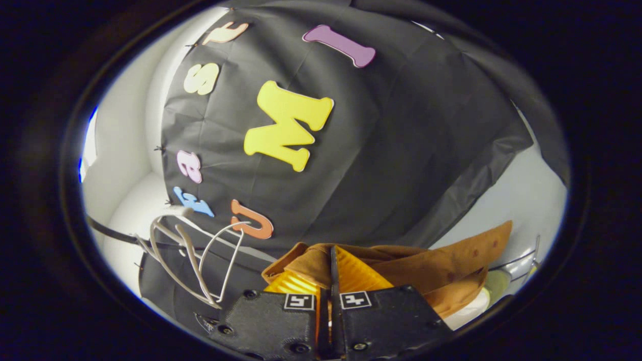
Determine whether the point at (407, 235) is positioned at a distance of less than 200 centimeters from the camera. True or false?

true

How far do you reckon the point at (325, 200) is from the point at (319, 157)? Round it. Answer in a sentence.

Between the point at (325, 200) and the point at (319, 157), the distance is 24 centimeters.

Could you estimate how far the point at (439, 113) is from the camera? Round it. Answer in a sentence.

The estimated depth of the point at (439, 113) from the camera is 53 centimeters.

Work out whether the point at (366, 209) or the point at (360, 166) is the more distant one. Answer in a sentence.

Between the point at (366, 209) and the point at (360, 166), the one lying at greater depth is the point at (366, 209).

Can you tell how far the point at (325, 200) is from the camera? Round it. Answer in a sentence.

The camera depth at the point at (325, 200) is 77 centimeters.

Depth estimate for the point at (319, 157), please. Round it. Answer in a sentence.

The camera sees the point at (319, 157) at a depth of 65 centimeters.

